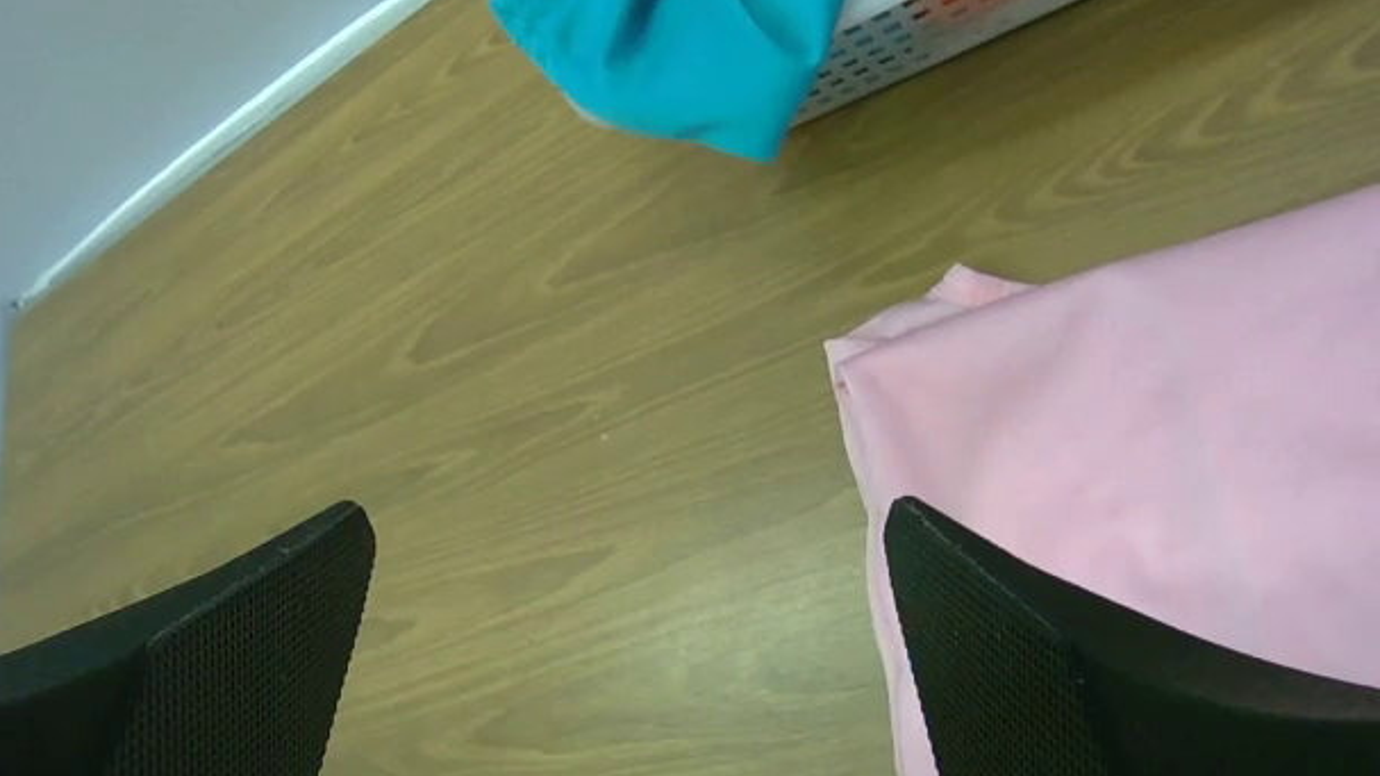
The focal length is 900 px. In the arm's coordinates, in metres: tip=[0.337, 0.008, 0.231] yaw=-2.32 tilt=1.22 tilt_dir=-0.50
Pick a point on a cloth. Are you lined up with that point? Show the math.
Cloth: pixel (1156, 426)
Where the gripper would land if lowered straight down: (977, 582)
Error right in the image: about 0.066 m
Error up in the image: about 0.045 m
Image right, in the arm's axes = (cos(yaw), sin(yaw)) = (cos(-2.32), sin(-2.32)) = (-0.681, -0.732)
Image up, in the arm's axes = (-sin(yaw), cos(yaw)) = (0.732, -0.681)
Move = error right * image right + error up * image up = 0.066 * (-0.681, -0.732) + 0.045 * (0.732, -0.681) = (-0.012, -0.079) m
New position = tip + move = (0.337, 0.008) + (-0.012, -0.079) = (0.325, -0.071) m
Distance to move = sqrt((-0.012)^2 + (-0.079)^2) = 0.080 m
Lined up (within 0.02 m)? 0.080 >= 0.02, so no
